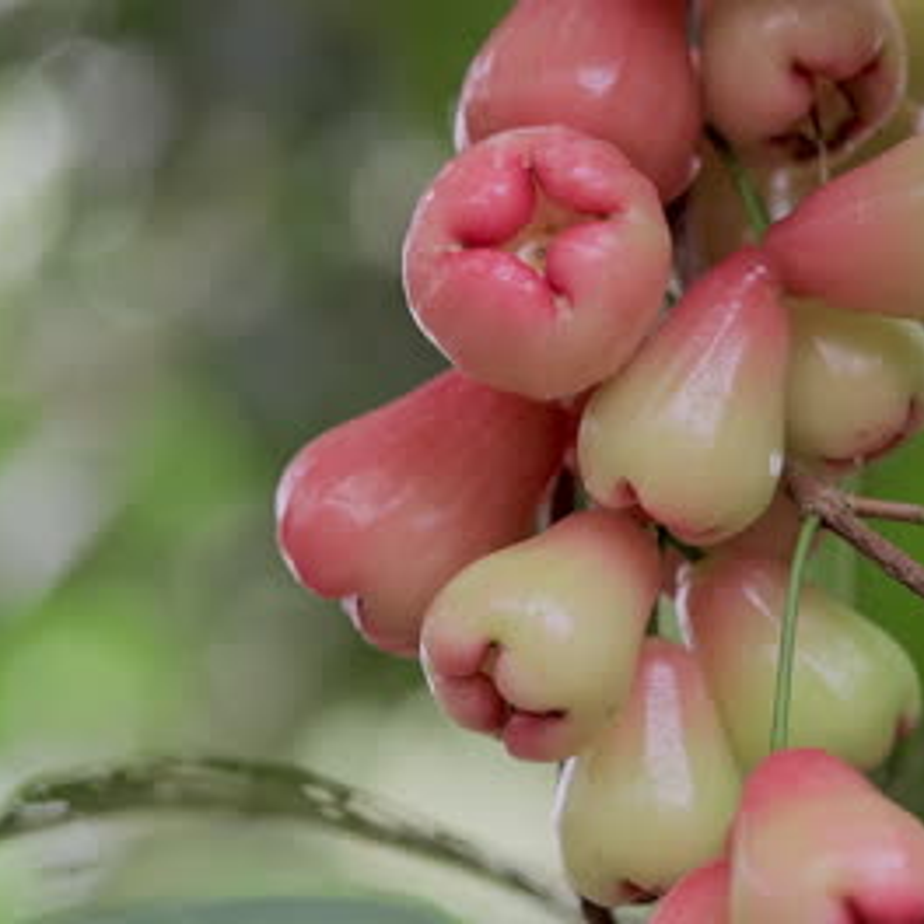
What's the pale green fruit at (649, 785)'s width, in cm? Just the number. 2.5
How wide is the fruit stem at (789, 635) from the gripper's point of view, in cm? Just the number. 0.2
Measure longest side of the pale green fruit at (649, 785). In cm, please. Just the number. 3.8
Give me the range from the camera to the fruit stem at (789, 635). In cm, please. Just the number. 46.4
